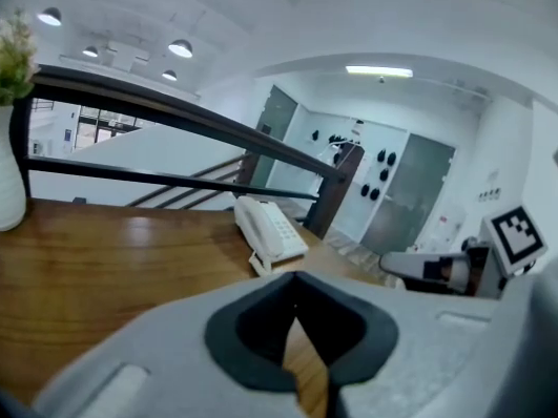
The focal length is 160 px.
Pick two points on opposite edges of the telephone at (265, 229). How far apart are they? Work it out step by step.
True span ≈ 25.7 cm
Edges: (247, 197), (283, 262)
Apparent span = √((283 - 247)² + (262 - 197)²) = 74 px
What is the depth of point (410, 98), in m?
2.747
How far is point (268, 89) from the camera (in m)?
3.378
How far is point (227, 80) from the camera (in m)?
3.444
